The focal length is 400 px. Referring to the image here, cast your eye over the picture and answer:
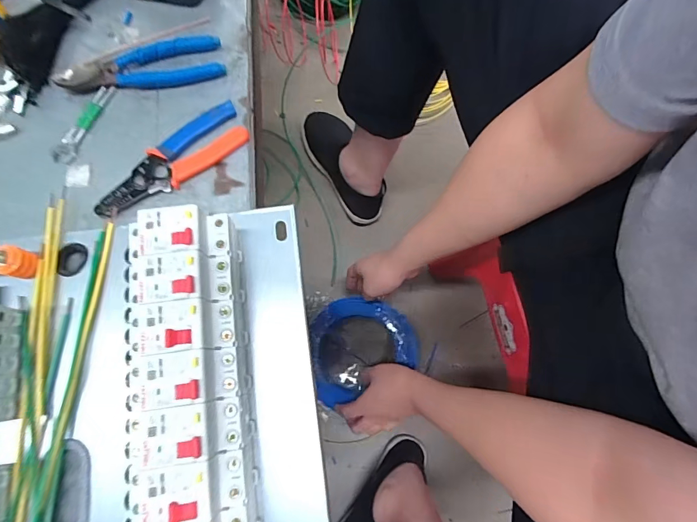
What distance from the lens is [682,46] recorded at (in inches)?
9.12

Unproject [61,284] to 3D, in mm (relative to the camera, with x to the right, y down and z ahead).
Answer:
(-256, 21, 356)

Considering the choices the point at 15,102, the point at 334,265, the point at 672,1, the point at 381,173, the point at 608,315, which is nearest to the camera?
the point at 672,1

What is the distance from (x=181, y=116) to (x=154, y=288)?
217mm

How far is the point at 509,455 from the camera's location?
1.090ft

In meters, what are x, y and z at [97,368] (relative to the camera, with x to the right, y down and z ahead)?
(-0.215, 0.092, 0.342)

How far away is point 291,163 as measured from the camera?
880 millimetres

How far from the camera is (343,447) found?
74.6 cm

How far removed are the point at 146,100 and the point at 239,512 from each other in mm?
395

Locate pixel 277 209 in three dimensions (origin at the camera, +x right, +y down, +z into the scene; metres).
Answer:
(-0.067, -0.048, 0.376)

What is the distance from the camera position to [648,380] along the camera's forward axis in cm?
32.8

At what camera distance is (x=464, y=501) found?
2.417ft

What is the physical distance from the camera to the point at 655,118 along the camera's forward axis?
268 millimetres

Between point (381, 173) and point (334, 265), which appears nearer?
point (381, 173)

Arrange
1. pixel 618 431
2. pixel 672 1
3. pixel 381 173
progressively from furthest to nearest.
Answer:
1. pixel 381 173
2. pixel 618 431
3. pixel 672 1

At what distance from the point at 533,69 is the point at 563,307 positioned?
297 mm

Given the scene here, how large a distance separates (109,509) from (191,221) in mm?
238

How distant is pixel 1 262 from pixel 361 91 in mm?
485

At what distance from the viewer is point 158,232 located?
0.294 m

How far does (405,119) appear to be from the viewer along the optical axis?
0.611 metres

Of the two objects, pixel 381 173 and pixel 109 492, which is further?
pixel 381 173

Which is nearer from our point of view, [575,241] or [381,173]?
[575,241]

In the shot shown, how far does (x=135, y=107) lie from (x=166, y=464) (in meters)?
0.350
